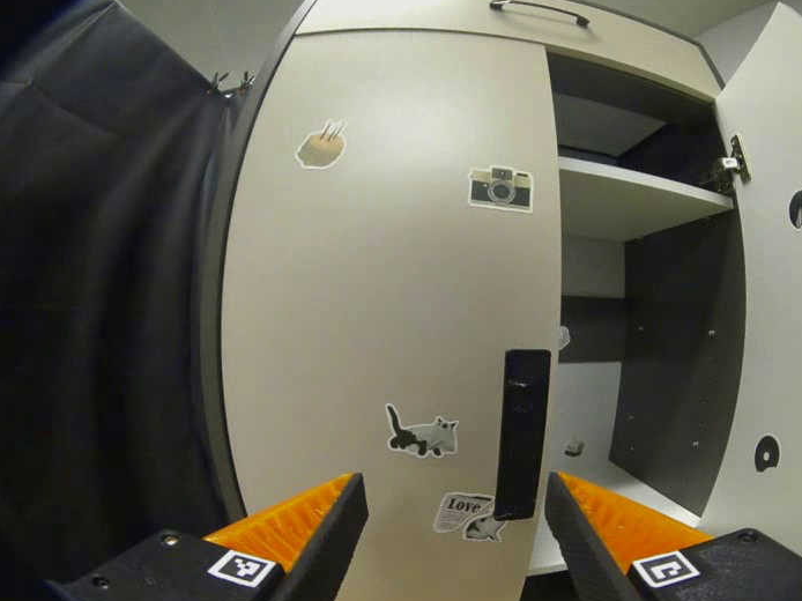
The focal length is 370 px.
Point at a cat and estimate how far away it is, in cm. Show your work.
Position in the image: (422, 435)
Edge pixels: (390, 427), (457, 443)
Apparent span = sqrt((457 - 390)^2 + (443 - 427)^2) = 69 px
True span: about 5.1 cm
Depth = focal length * true span / apparent span = 370 * 5.1 / 69 = 27.3 cm
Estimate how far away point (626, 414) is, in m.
0.556
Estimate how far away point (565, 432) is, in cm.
57.9
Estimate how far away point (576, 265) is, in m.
0.567
